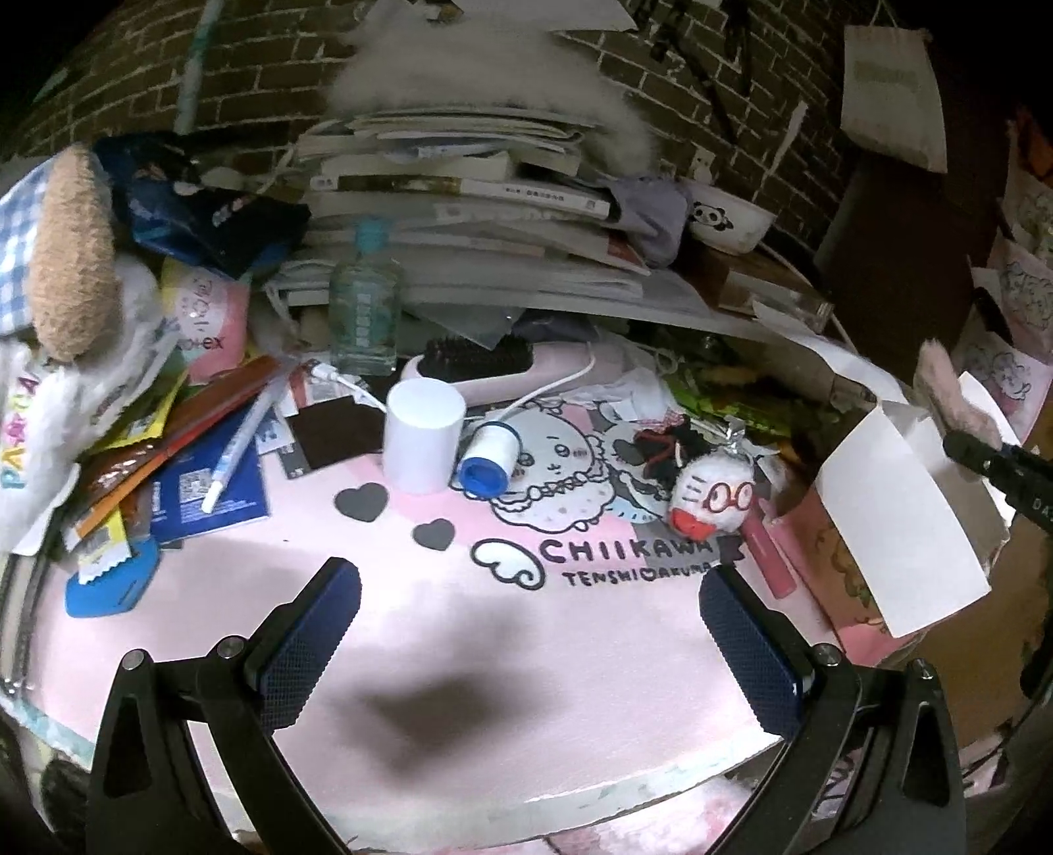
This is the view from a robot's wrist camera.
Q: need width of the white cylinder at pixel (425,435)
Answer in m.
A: 0.039 m.
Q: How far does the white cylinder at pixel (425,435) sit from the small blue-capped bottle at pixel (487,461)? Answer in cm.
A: 3.9 cm.
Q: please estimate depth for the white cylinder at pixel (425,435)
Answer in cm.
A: 18.8 cm.
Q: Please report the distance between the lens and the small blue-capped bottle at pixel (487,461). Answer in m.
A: 0.213 m.
